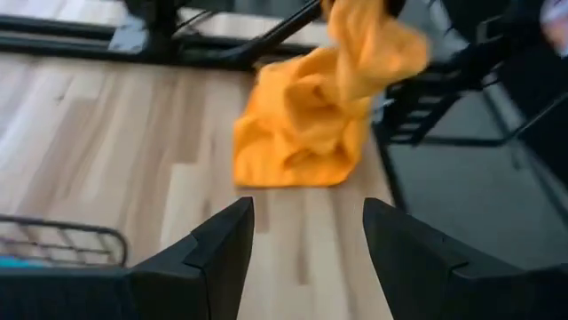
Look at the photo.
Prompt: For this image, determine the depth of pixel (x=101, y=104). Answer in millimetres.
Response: Approximately 445mm.

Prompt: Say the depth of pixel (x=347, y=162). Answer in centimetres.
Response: Its depth is about 42.6cm.

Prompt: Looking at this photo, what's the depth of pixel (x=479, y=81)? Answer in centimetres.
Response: Roughly 60.0cm.

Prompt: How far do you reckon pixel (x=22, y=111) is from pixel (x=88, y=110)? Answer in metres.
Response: Around 0.085m, point to point.

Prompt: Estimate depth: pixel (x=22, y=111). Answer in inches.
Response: 16.3in.

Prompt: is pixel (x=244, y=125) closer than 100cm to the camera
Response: yep

